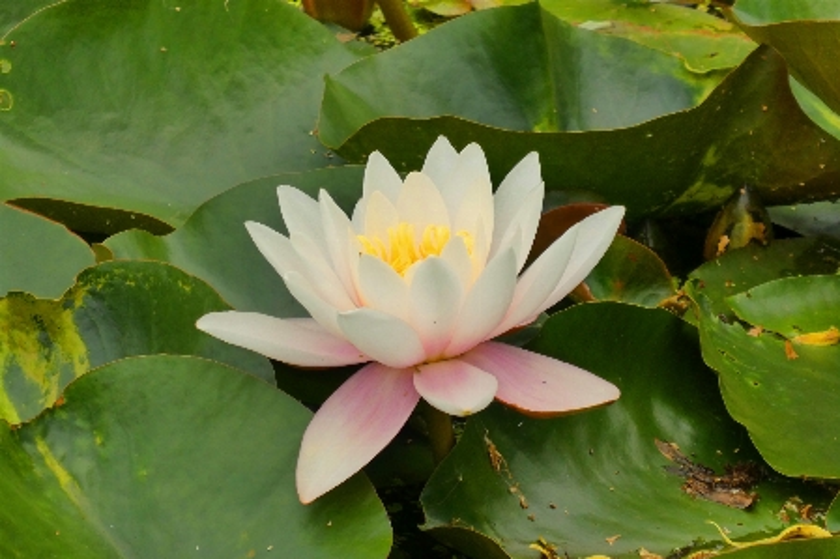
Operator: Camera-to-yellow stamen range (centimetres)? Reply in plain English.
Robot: Roughly 46.0 centimeters.
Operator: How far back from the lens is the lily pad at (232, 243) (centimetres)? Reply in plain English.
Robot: Somewhere near 51.3 centimeters.
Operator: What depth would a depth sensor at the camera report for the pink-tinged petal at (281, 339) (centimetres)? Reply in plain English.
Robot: Maybe 44.5 centimeters.
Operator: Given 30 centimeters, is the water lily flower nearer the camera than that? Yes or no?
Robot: no
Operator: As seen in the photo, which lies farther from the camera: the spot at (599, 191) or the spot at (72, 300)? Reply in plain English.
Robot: Farther: the spot at (599, 191)
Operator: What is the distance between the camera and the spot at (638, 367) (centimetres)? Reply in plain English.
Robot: Somewhere near 49.2 centimeters.
